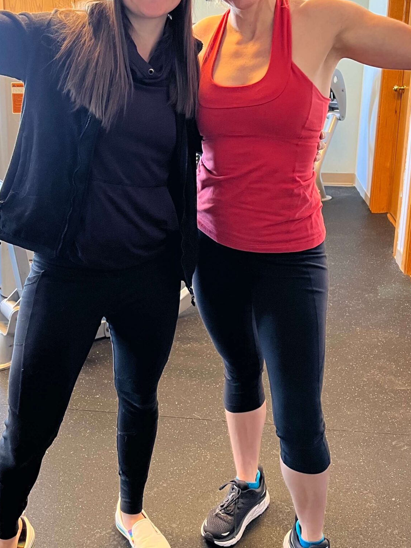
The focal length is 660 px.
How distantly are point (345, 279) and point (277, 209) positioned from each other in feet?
7.91

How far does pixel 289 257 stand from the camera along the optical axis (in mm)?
1390

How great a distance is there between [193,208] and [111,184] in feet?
0.68

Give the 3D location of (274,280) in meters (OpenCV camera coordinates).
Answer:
(0.14, 0.01, 1.39)

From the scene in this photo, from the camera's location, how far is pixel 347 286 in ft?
11.8

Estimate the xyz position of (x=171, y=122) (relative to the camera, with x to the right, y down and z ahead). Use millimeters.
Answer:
(-68, -304, 1290)

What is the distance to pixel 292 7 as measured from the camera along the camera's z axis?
134cm

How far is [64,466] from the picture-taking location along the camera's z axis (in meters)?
2.10

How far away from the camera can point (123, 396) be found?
156 cm

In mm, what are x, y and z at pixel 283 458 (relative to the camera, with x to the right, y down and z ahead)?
(170, 403, 1517)

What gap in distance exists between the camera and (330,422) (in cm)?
236

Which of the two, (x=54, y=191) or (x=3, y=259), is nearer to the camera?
(x=54, y=191)

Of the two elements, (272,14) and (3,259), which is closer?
(272,14)

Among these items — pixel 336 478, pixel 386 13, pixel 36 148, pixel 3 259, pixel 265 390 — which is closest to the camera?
pixel 36 148

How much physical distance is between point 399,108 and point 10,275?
3.06 m

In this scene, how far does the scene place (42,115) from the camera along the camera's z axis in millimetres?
1204

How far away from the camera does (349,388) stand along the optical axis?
8.45 feet

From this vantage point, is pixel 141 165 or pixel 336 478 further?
pixel 336 478

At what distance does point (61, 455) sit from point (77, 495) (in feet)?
0.68

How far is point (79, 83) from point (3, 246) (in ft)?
6.73

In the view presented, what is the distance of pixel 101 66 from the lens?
1172mm

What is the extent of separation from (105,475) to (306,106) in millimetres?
1313

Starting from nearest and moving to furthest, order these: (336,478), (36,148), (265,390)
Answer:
(36,148), (336,478), (265,390)
